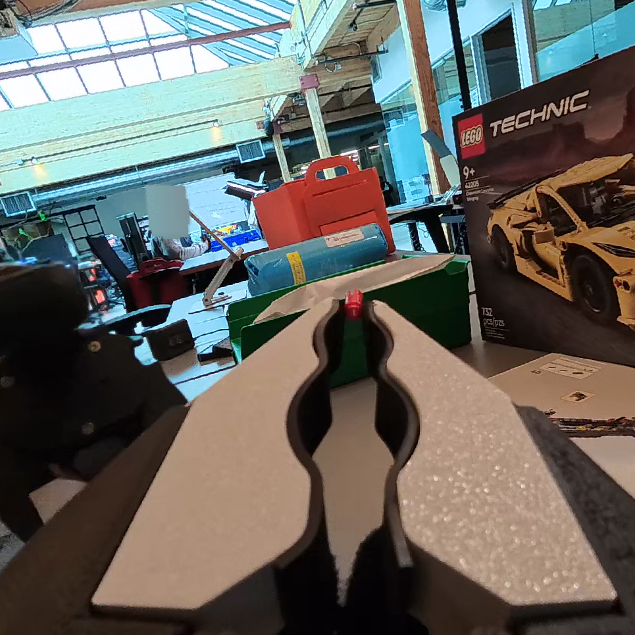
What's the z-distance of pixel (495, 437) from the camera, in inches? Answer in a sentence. The range from the camera to pixel (495, 437) is 3.4 inches.
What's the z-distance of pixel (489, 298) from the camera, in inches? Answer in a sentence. The range from the camera to pixel (489, 298) is 24.0 inches.
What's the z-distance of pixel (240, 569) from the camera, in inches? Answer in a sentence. The range from the camera to pixel (240, 569) is 2.6 inches.
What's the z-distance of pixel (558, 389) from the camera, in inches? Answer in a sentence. The range from the camera to pixel (558, 389) is 18.0 inches.
